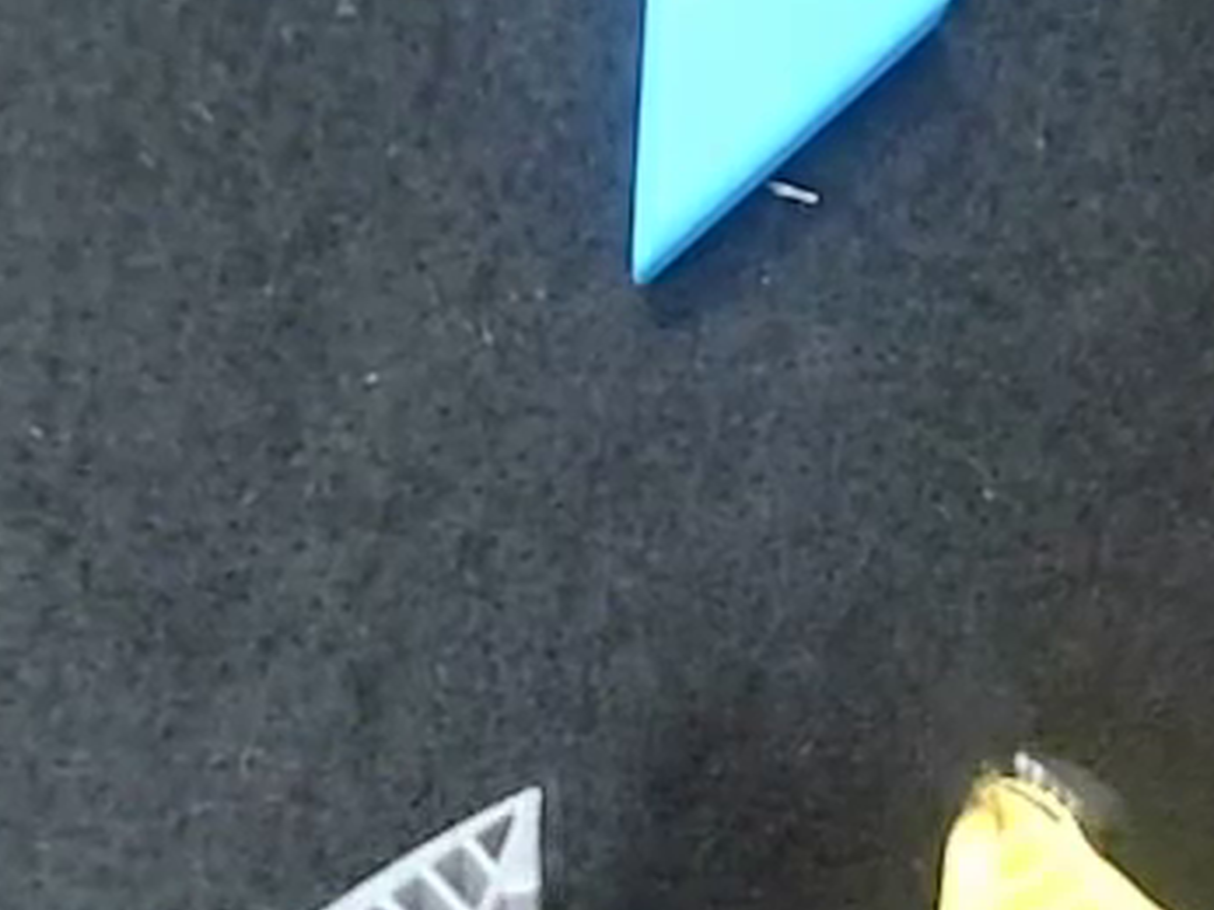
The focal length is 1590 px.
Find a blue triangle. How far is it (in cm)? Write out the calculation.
Position in the image: (760, 8)
Edges: (643, 27), (919, 43)
Size in the image = sqrt((919 - 643)^2 + (43 - 27)^2) = 276 px
Physical size ≈ 2.3 cm
Depth = focal length * physical size / size in the image = 1590 * 2.3 / 276 = 13.2 cm
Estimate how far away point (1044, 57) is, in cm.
13.7
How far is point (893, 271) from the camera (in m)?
0.138
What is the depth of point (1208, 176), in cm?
13.6
